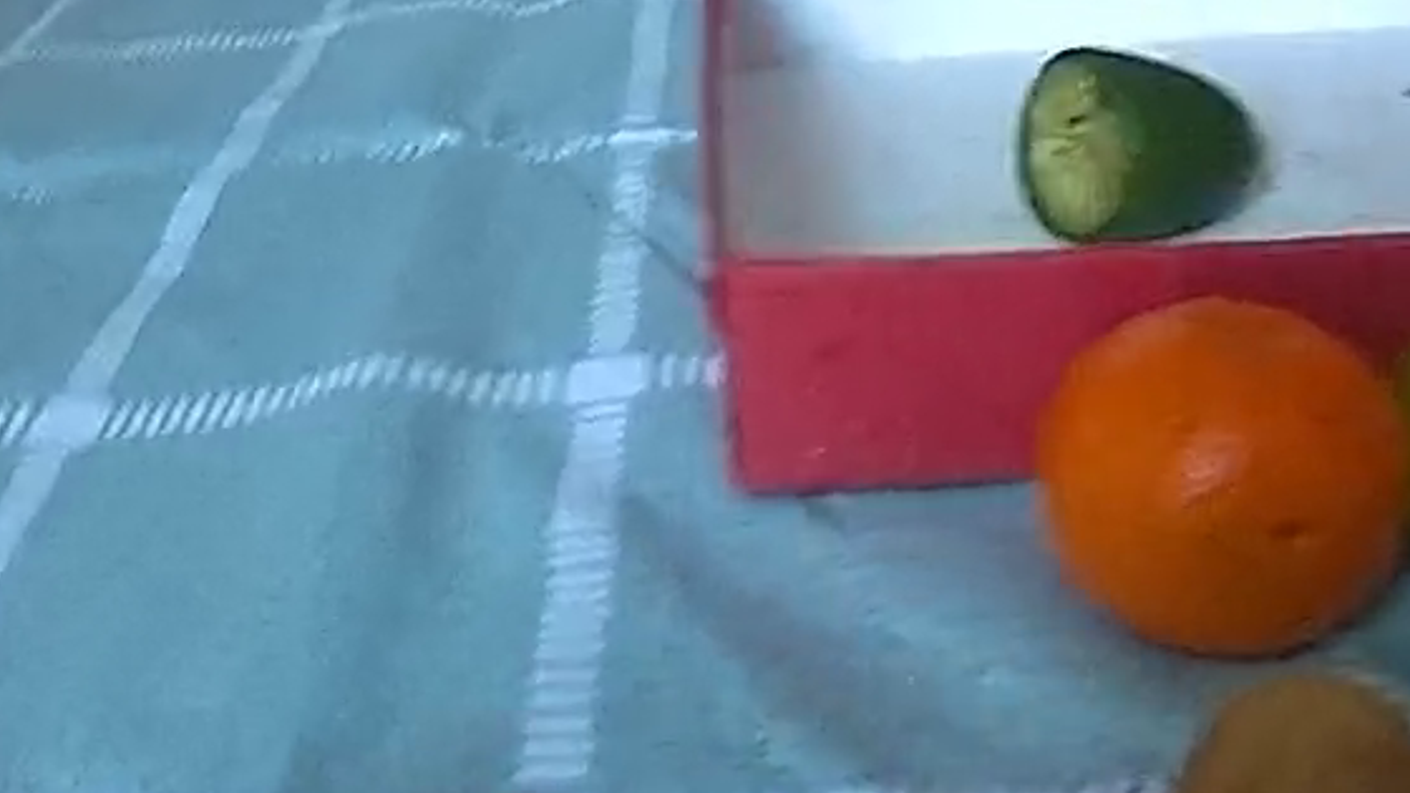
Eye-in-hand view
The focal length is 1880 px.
[request] Suppose the picture is shown in a mirror. Does the small orange at (1217, 469) then appear on the left?
[reply] yes
[request] After applying np.flipud to the image, which would appear lower, the cut green fruit at (1119, 139) or the small orange at (1217, 469)?
[reply] the cut green fruit
[request] If the camera focused exactly on the small orange at (1217, 469), would the cut green fruit at (1119, 139) be blurred because it lies in front of the focus or behind the focus?
[reply] behind the focus
[request] If the cut green fruit at (1119, 139) were pushed sideways toward the image's middle, would it go right or left?
[reply] left
